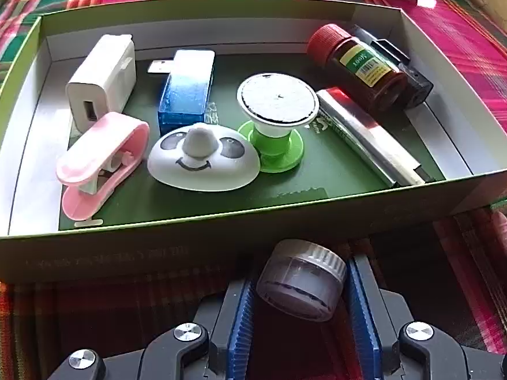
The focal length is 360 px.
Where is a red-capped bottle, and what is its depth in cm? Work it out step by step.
Position in the image: (356, 67)
Edges: (339, 87), (369, 47)
Apparent span = √((369 - 339)² + (87 - 47)²) = 50 px
Actual span ≈ 2.8 cm
Distance from the camera = focal length × actual span / apparent span = 360 × 2.8 / 50 = 20.2 cm
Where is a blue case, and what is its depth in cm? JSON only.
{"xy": [183, 104], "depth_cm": 15.5}
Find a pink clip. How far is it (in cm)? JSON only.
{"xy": [115, 143], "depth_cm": 12.4}
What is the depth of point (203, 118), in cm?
15.6
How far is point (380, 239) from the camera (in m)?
0.15
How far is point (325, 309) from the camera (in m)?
0.11
